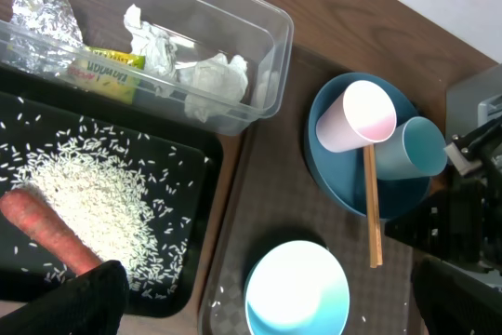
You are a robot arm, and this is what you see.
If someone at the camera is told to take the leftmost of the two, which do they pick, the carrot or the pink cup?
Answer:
The carrot.
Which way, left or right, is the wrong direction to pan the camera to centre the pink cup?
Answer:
Left.
